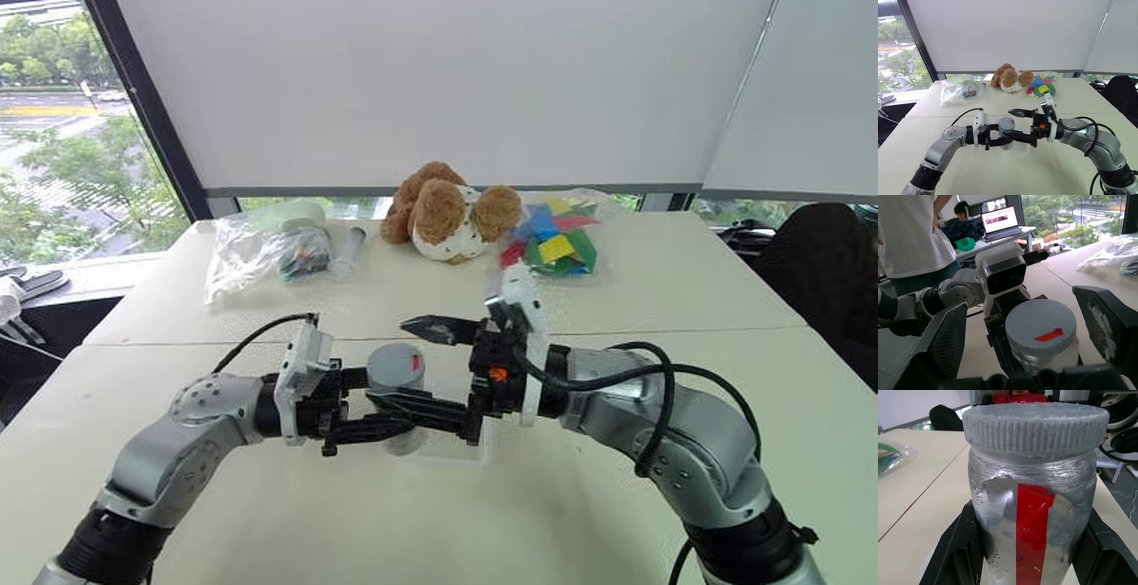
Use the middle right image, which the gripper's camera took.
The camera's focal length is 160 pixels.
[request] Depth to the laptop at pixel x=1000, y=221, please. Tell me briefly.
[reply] 150 cm or so.
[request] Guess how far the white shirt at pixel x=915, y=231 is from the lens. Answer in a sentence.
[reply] I'd say 88 cm.
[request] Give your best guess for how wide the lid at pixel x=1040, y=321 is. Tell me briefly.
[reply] 4 cm, roughly.
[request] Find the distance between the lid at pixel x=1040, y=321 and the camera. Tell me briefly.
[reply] Close to 9 cm.
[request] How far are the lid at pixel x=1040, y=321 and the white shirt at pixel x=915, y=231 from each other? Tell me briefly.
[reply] Around 101 cm, point to point.
